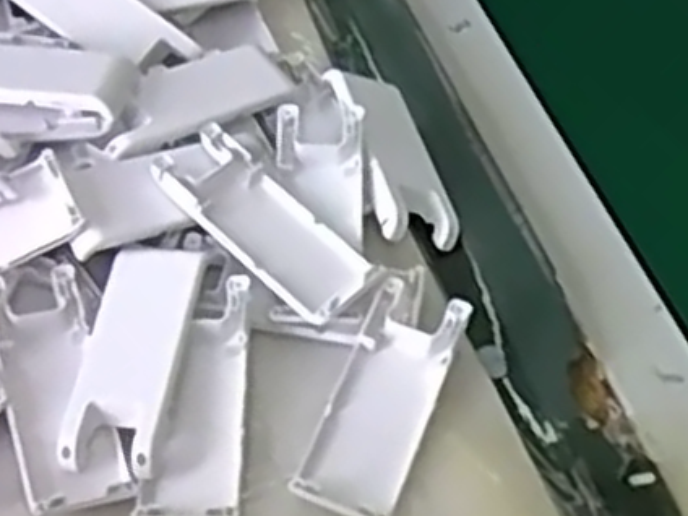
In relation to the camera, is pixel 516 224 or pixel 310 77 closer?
pixel 516 224

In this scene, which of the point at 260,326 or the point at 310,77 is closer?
the point at 260,326

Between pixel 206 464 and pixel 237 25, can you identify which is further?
pixel 237 25

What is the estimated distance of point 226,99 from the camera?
20.10 inches

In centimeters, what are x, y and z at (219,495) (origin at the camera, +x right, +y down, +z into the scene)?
(-4.6, 8.9, 41.3)

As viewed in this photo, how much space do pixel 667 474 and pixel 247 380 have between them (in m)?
0.168

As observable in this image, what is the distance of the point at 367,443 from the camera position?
1.395 ft

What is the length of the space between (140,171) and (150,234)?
3.1 cm

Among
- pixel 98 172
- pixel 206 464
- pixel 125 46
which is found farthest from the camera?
pixel 125 46

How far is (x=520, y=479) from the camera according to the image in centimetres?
42.6

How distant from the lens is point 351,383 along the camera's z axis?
0.443m

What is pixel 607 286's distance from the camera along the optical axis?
0.495 metres

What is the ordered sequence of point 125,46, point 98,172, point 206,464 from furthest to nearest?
point 125,46 → point 98,172 → point 206,464

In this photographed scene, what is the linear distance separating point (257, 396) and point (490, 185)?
0.501ft

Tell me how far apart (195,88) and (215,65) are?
0.068 ft

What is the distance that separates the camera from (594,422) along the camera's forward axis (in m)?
0.450

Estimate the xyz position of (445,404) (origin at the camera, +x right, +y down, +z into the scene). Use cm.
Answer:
(4.0, 5.8, 44.0)

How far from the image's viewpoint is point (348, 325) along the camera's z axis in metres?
0.451

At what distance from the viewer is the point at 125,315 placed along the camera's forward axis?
44.6cm

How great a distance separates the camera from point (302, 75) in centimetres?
55.0

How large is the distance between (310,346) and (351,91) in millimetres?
128

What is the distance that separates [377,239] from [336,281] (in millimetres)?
44

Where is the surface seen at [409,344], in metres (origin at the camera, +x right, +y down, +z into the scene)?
(0.027, 0.035, 0.454)
